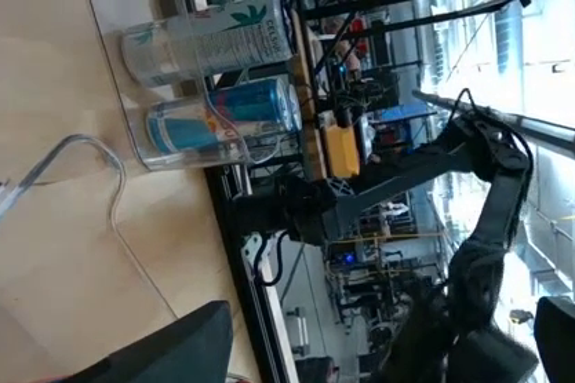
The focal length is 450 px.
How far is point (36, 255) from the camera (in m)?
0.257
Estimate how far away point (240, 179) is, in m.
0.568
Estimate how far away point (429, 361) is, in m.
0.481
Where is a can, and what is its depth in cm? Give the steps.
Location: (225, 39)
Edge pixels: (125, 58), (287, 26)
Apparent size = √((287 − 125)² + (58 − 26)²) = 165 px
Real size ≈ 13.6 cm
Depth = focal length × real size ÷ apparent size = 450 × 13.6 ÷ 165 = 37.1 cm
